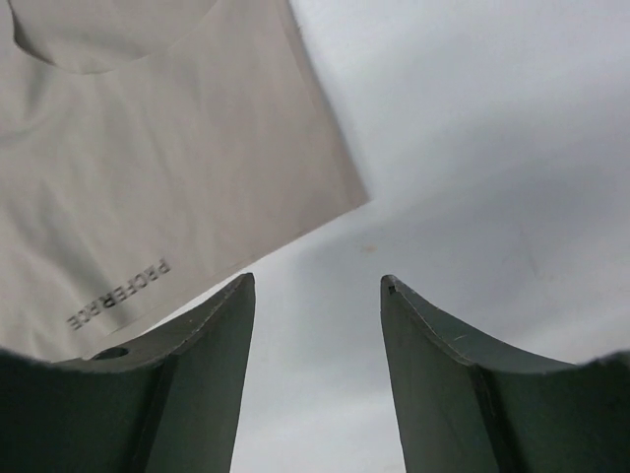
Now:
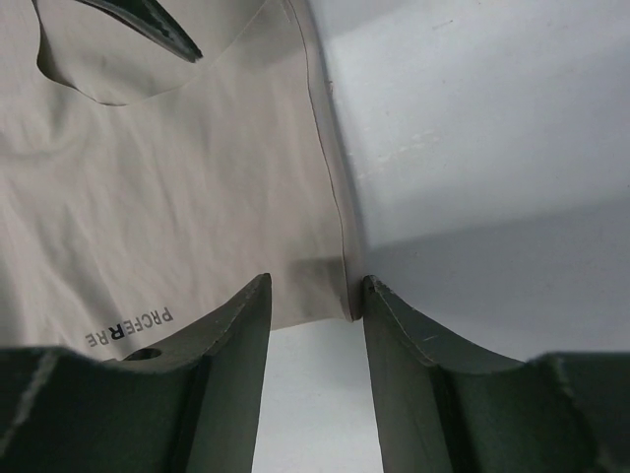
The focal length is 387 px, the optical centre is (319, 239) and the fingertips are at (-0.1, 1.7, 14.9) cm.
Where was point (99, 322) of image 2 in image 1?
[88, 293]
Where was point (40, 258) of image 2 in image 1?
[14, 241]
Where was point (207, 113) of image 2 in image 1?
[195, 67]
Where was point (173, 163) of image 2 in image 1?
[165, 116]
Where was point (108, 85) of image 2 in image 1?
[93, 53]
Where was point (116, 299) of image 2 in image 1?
[105, 267]
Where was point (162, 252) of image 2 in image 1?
[156, 205]
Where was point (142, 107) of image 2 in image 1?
[130, 69]
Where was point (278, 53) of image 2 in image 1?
[254, 11]
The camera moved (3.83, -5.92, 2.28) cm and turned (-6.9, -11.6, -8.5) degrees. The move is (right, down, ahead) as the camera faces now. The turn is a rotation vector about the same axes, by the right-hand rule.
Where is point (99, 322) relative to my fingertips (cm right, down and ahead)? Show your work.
Same point in image 1: (88, 293)
Lens distortion: small
With the camera's turn undone = (88, 293) rotated by (6.9, 11.6, 8.5) degrees = (183, 217)
Shift in y = 217 − 322 = -105 px
Pixels from centre = 217 − 239 = -22 px
Depth = (focal length × move down − pixels from centre × move ahead) / shift = (387 × (-5.92) − (-22) × 2.28) / (-105) = (-2291.04 − (-50.16)) / (-105) = -2240.88 / (-105) = 21.3 cm
Right of the camera ≈ -12.3 cm
Down from the camera ≈ 4.6 cm
Offset = (right, down, depth) − fingertips = (-12.3, 4.6, 21.3) − (-0.1, 1.7, 14.9) = (-12.2, 2.9, 6.4) cm
Would closing now pinch that exact spot? no
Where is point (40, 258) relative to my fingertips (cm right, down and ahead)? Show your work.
Same point in image 1: (14, 241)
Lens distortion: small
With the camera's turn undone = (14, 241) rotated by (6.9, 11.6, 8.5) degrees = (128, 162)
Shift in y = 162 − 258 = -96 px
Pixels from centre = 162 − 239 = -77 px
Depth = (focal length × move down − pixels from centre × move ahead) / shift = (387 × (-5.92) − (-77) × 2.28) / (-96) = (-2291.04 − (-175.56)) / (-96) = -2115.48 / (-96) = 22.0 cm
Right of the camera ≈ -16.1 cm
Down from the camera ≈ 1.1 cm
Offset = (right, down, depth) − fingertips = (-16.1, 1.1, 22.0) − (-0.1, 1.7, 14.9) = (-16.0, -0.6, 7.1) cm
Would closing now pinch that exact spot? no
